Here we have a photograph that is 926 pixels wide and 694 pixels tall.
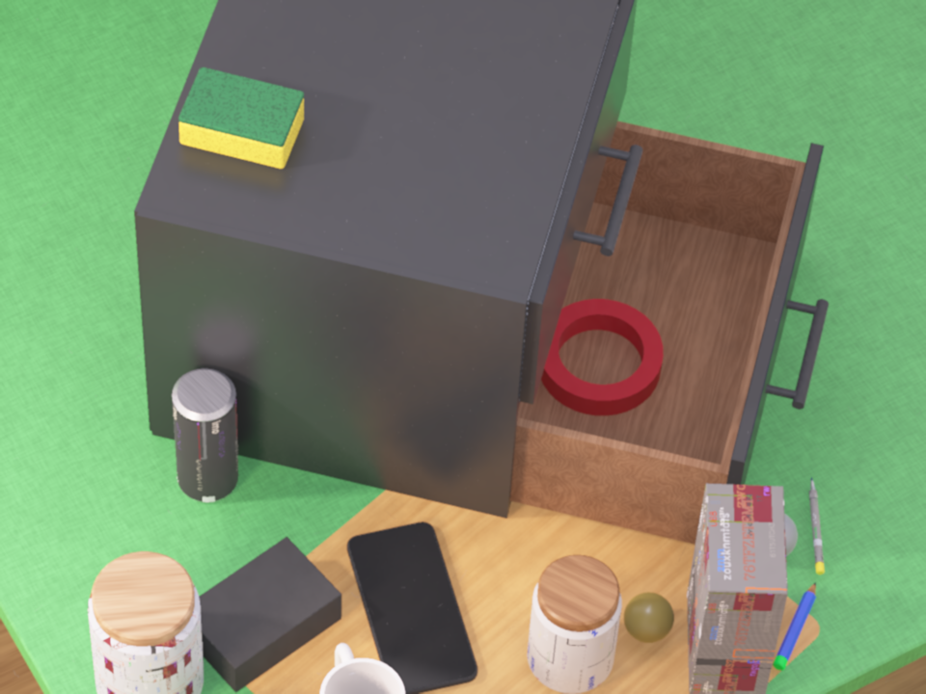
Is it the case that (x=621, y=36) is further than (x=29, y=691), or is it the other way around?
(x=29, y=691)

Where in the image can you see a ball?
[648, 617]

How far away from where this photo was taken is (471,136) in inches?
108.63

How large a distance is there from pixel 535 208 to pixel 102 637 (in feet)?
1.60

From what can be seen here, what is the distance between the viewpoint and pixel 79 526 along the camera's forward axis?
9.516 feet

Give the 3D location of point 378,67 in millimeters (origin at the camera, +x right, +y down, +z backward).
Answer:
(-70, -231, -2798)

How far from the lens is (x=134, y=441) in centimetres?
295.3

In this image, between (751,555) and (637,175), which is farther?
(637,175)

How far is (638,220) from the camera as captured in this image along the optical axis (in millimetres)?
3100

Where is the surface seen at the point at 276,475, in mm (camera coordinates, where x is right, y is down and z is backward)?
(-162, 112, -2938)

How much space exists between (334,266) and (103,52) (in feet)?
2.00

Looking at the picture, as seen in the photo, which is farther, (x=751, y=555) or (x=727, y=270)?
(x=727, y=270)

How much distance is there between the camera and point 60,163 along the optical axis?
3.13m

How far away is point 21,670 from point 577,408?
39.46 inches

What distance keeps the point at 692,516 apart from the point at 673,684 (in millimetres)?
146

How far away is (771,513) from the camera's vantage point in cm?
272.8

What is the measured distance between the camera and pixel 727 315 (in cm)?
304.1

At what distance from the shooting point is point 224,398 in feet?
9.25

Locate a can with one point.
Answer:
[205, 435]
